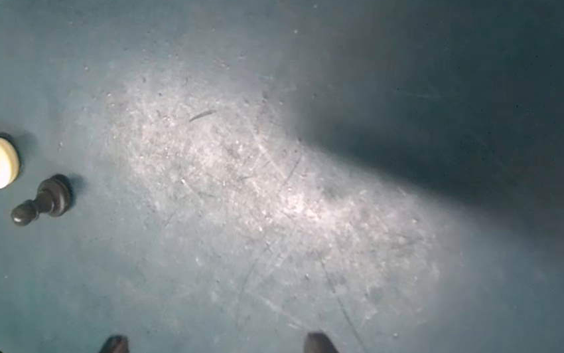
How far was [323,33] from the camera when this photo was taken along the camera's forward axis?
0.143 m

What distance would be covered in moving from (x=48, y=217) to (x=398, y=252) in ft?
0.479

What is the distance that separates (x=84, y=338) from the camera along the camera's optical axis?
20.6 cm

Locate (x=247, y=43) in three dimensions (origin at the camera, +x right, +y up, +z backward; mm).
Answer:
(-12, 43, -149)

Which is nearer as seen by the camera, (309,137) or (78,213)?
(309,137)

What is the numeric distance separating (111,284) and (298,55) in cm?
12.3

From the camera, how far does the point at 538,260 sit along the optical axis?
15.1 cm

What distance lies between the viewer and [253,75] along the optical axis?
15.2 cm

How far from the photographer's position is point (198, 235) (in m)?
0.176

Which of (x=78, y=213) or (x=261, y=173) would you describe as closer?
(x=261, y=173)

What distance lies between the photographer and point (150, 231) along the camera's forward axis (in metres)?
0.180

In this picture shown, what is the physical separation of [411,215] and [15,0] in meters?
0.170

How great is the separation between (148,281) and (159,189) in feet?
0.130

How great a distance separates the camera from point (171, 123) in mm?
164

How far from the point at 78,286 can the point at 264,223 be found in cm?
9.6

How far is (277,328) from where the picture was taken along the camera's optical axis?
17.9 centimetres

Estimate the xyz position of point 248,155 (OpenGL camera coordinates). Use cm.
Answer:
(-1.3, 0.7, -16.1)

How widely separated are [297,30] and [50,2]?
10.1cm

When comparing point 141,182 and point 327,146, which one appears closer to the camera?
point 327,146

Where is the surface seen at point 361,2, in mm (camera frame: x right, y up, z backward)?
(24, 50, -138)

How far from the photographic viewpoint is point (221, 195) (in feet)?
0.551
